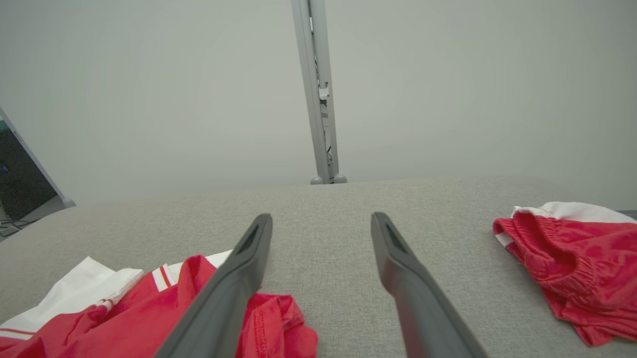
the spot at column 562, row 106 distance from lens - 23.1 inches
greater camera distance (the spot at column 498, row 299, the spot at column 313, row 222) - the spot at column 313, row 222
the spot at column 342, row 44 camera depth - 22.5 inches
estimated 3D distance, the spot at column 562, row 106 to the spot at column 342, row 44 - 22.5 inches
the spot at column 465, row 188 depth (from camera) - 15.4 inches
